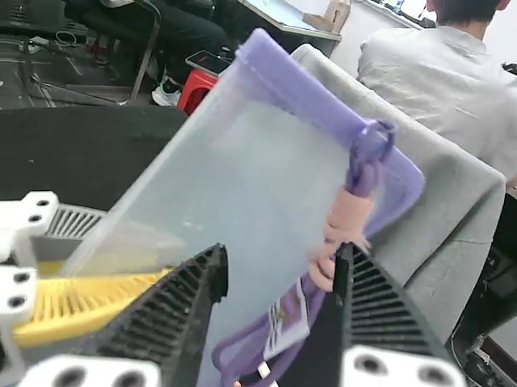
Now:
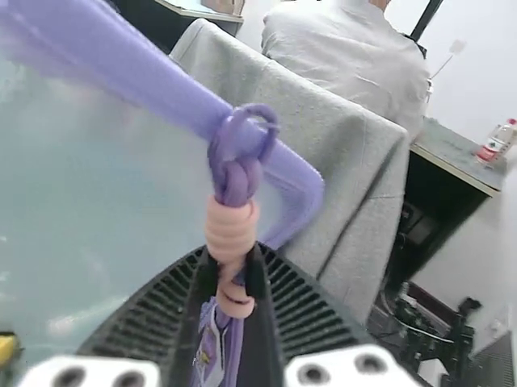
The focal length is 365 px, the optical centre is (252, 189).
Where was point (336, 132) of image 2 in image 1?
[427, 168]
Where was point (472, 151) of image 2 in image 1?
out of view
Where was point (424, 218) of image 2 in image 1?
[512, 268]
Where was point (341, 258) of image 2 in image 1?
[413, 295]
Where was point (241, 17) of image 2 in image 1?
[339, 35]
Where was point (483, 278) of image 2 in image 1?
out of view
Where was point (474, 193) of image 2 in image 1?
out of view
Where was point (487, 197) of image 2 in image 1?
out of view
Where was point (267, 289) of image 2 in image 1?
on the gripper
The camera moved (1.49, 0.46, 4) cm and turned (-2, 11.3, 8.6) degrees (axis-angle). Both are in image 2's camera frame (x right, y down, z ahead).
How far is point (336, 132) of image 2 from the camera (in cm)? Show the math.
Same point in image 1: (427, 168)
Lens distortion: small
Without the rotation = (427, 168) rotated by (2, -11.3, -8.6) degrees = (340, 138)
Disparity in y = 138 − 132 = 6 px, too small to triangulate
Depth by eye ≈ 56.5 cm
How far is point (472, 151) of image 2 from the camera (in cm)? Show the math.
Same point in image 1: out of view, so can't triangulate
Depth by eye ≈ 176.3 cm
